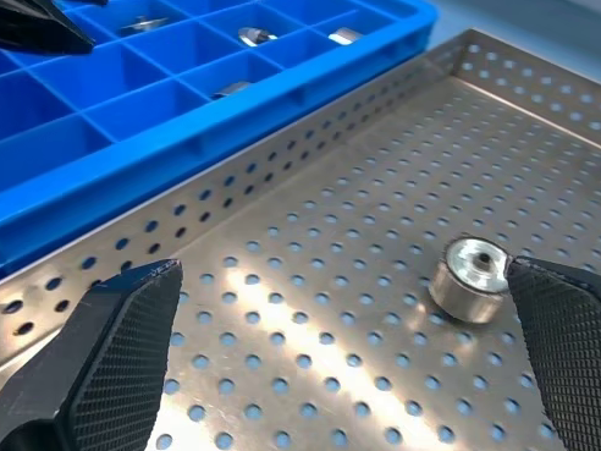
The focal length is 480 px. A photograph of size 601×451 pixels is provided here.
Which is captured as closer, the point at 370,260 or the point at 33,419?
the point at 33,419

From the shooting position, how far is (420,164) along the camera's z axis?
1.093ft

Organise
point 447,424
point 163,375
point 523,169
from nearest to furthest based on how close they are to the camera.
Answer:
point 163,375
point 447,424
point 523,169

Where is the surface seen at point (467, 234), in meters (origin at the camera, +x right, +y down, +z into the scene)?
(0.100, 0.005, 0.293)

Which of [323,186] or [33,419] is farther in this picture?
[323,186]

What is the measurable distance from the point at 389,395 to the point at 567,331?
0.481ft

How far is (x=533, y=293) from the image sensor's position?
95 millimetres

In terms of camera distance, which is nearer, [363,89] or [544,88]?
[363,89]

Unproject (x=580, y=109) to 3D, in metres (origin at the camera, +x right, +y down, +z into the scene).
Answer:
(0.213, -0.089, 0.370)

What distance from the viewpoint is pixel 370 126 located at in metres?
0.352

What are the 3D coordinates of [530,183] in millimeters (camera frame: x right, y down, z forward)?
(157, -29, 333)

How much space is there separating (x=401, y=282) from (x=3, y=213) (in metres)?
0.189

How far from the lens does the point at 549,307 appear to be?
88 millimetres

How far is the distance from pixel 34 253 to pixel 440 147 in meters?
0.268

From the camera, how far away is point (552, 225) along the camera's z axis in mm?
308

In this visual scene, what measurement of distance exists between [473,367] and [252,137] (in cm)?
16.3

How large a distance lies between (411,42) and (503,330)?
8.26 inches

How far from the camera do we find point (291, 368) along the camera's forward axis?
21.9 cm

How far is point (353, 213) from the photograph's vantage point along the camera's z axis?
11.53 inches

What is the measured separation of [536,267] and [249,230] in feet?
0.626

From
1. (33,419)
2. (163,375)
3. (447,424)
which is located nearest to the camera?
(33,419)

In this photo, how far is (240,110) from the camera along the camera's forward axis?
24.3 cm

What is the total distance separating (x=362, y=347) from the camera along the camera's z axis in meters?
0.232
